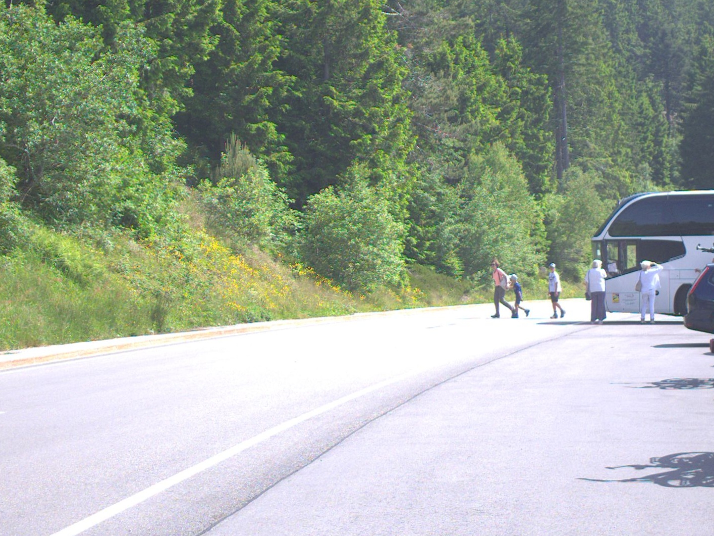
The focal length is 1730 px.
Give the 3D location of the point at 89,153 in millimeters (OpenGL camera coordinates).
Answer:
(-6582, 2781, -42563)

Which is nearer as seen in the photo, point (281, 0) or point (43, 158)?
point (43, 158)

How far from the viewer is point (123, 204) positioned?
47.8m

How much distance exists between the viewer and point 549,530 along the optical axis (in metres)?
9.24

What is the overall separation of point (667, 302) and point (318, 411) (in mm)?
28219

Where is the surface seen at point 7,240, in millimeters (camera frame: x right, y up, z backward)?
(-7856, 619, -38943)

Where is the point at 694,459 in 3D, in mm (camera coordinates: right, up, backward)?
(2391, -1347, -12230)

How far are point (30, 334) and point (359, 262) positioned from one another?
31766 millimetres

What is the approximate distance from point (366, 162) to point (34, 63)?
29.8 m

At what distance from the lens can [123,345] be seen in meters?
32.6

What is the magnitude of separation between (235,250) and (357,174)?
16.8m

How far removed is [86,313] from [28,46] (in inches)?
381

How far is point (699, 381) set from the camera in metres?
20.1

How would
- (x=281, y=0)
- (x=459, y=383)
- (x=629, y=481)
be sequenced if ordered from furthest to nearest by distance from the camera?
(x=281, y=0) → (x=459, y=383) → (x=629, y=481)

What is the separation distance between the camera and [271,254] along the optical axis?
197ft

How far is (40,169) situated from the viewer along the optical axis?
45.3 meters

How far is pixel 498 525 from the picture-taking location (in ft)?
31.2

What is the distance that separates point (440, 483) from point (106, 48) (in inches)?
1359

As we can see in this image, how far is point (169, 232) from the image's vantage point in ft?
164

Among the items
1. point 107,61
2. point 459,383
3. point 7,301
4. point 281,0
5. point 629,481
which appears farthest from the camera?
point 281,0

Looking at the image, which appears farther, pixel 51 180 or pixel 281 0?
pixel 281 0

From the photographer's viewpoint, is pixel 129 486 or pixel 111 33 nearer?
pixel 129 486

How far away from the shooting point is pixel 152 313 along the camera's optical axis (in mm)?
41237
